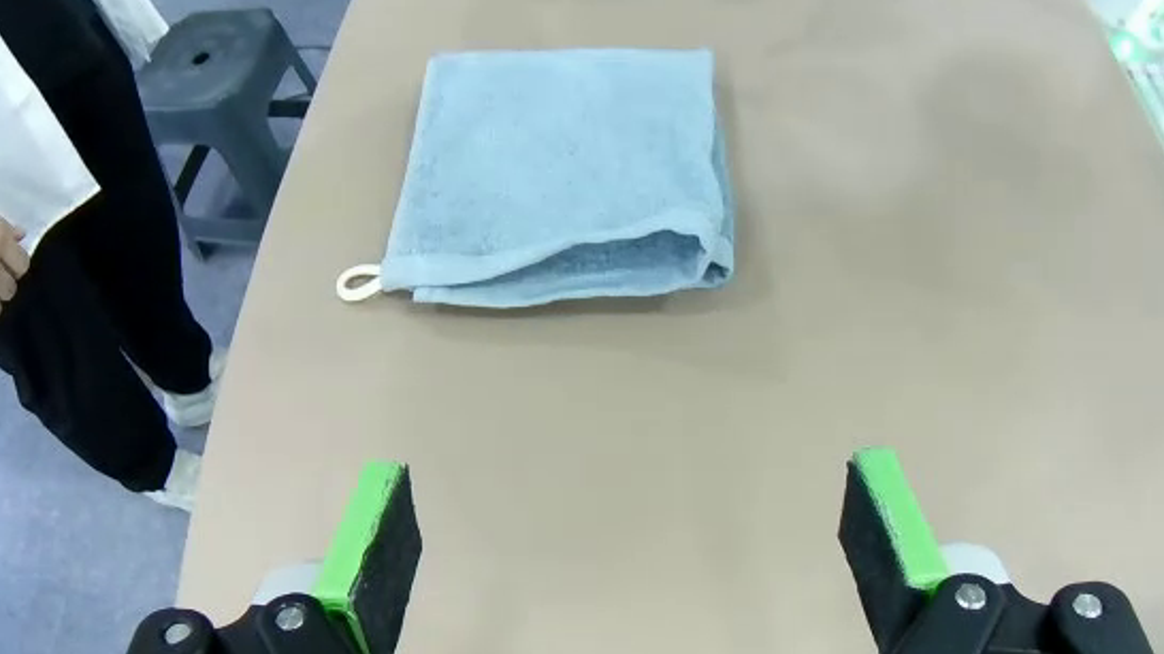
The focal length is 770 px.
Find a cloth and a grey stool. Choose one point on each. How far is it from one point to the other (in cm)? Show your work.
Cloth: pixel (568, 175), depth ≈ 43.8 cm
Grey stool: pixel (216, 69), depth ≈ 118.9 cm
Difference across the image ≈ 74.2 cm
Depth difference = 118.9 − 43.8 = 75.1 cm
Distance = √(difference across the image² + depth difference²) = √(74.2² + 75.1²) = 105.6 cm
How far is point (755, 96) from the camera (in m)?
0.477
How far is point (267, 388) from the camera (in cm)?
36.6
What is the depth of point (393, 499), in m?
0.118
